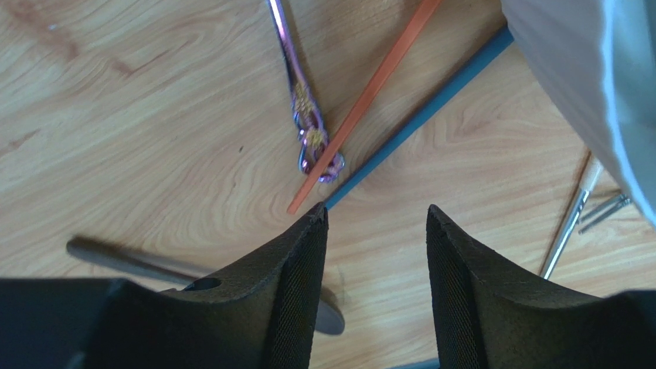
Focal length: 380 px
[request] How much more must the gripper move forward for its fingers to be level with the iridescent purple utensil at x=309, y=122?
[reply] 3.8 centimetres
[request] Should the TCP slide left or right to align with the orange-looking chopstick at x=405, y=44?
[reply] right
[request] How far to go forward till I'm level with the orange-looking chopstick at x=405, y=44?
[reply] 4.8 centimetres
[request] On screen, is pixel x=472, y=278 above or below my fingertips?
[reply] below
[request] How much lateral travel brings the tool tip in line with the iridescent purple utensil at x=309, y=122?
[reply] left: 2.9 centimetres
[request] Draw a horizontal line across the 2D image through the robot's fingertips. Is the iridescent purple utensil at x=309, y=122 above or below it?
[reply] above
